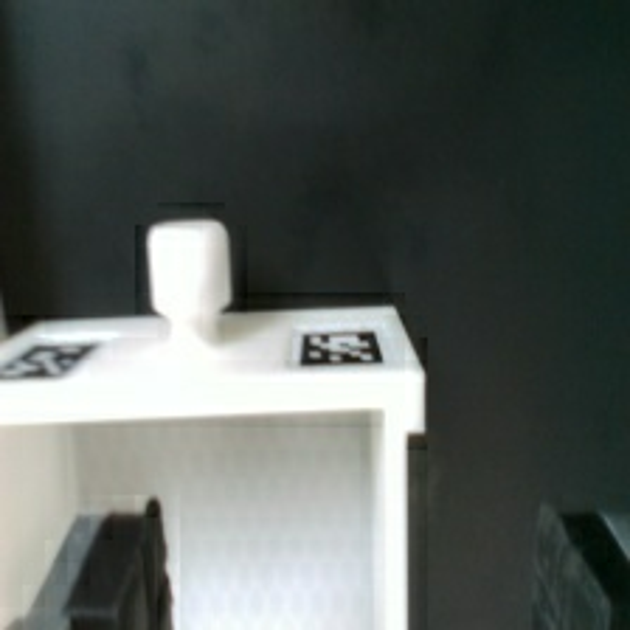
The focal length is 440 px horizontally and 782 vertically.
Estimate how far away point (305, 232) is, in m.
0.138
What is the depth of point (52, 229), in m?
0.138
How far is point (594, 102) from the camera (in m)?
0.132
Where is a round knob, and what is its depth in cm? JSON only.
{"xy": [189, 260], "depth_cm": 10.9}
